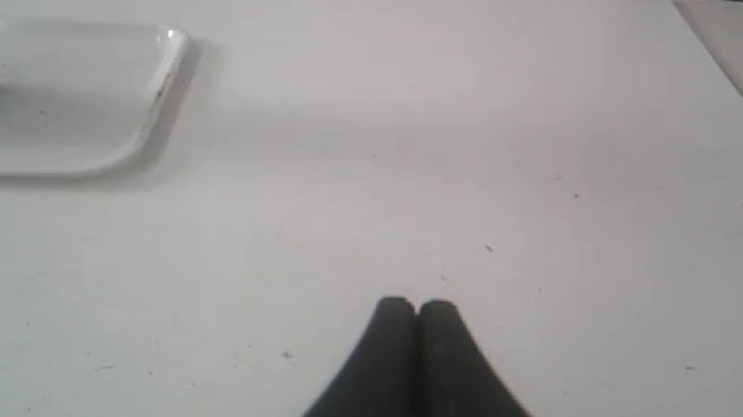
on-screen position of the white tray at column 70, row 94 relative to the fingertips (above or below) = above
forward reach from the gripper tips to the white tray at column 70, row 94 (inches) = 13.6
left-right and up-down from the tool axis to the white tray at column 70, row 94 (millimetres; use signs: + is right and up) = (-224, -42)
